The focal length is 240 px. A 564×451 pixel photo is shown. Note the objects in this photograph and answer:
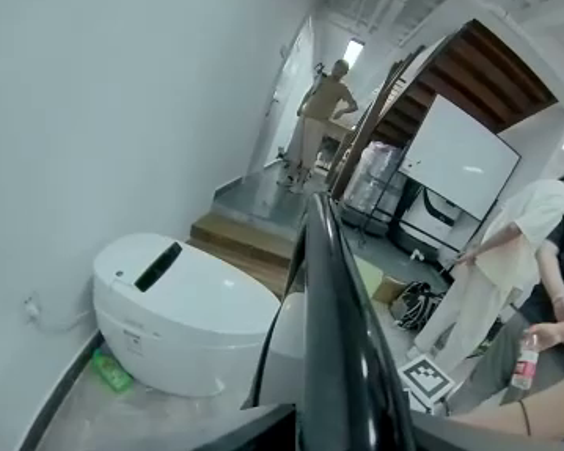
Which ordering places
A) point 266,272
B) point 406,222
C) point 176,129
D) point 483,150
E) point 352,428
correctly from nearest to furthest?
point 352,428 → point 176,129 → point 266,272 → point 483,150 → point 406,222

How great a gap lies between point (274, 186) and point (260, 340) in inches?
108.37

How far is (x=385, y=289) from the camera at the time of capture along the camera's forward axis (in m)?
1.945

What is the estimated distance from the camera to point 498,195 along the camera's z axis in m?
2.053

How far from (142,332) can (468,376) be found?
1.355 metres

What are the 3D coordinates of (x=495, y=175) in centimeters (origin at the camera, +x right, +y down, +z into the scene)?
(225.2, -69.3, 201.4)

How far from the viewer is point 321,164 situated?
557.4 cm

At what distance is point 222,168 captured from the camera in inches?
81.69

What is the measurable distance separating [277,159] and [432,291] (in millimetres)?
3813

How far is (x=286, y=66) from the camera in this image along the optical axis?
262.7 cm

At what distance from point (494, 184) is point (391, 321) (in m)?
1.941

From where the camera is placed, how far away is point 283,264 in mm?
1818

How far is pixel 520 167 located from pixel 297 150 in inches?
112.94

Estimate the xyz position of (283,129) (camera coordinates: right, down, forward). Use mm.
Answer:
(0, -1658, 4165)

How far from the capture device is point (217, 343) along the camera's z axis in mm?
667

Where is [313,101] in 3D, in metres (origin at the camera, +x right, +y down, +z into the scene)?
(0.389, -1.753, 3.284)

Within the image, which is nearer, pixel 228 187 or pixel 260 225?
pixel 260 225

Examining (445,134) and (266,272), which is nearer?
(266,272)

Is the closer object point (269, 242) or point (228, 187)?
point (269, 242)

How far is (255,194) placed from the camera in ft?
8.876

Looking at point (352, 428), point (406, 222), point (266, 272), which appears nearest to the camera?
point (352, 428)

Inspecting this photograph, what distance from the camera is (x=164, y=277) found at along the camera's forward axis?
0.749 m

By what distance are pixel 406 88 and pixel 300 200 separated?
187.7cm
